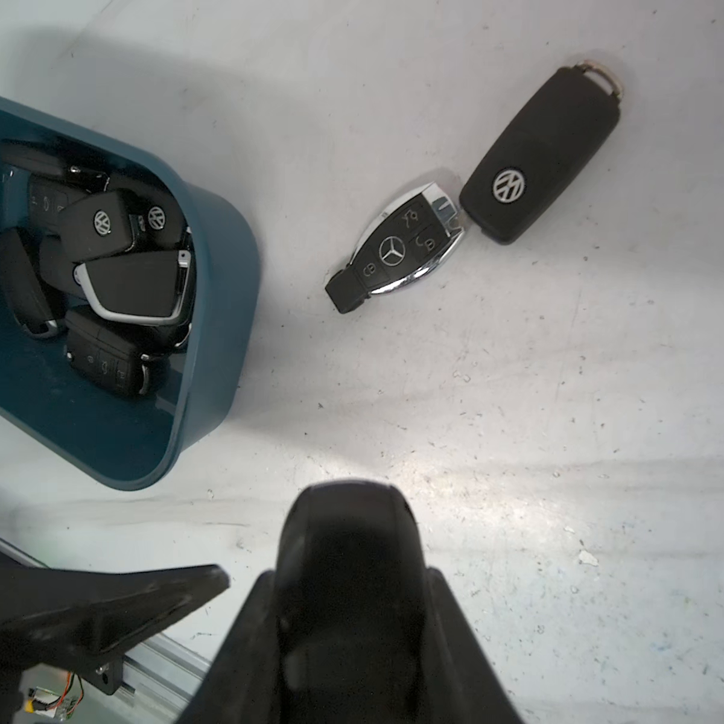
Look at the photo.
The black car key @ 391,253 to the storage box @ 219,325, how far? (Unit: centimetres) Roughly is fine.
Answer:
9
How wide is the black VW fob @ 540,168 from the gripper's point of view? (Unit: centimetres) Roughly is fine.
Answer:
3
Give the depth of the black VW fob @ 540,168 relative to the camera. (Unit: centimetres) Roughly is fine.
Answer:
17
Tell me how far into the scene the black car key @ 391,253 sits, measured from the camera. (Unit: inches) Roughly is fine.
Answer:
8
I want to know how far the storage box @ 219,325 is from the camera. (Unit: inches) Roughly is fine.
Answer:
8
